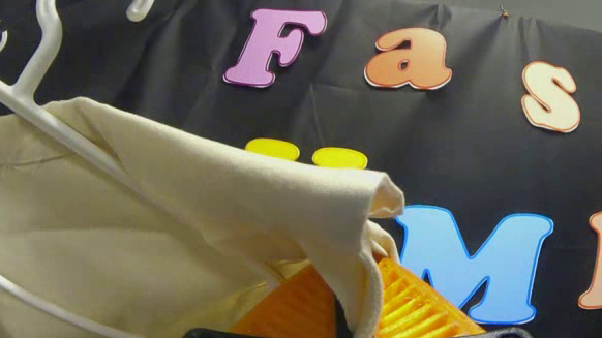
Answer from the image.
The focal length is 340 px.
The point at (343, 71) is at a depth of 83.6 centimetres.
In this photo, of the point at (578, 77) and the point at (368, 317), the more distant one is the point at (578, 77).
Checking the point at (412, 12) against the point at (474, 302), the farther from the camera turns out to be the point at (412, 12).
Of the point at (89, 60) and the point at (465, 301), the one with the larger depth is the point at (89, 60).
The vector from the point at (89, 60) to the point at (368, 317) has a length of 113.3 centimetres.
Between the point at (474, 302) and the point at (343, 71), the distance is 71.2 centimetres.
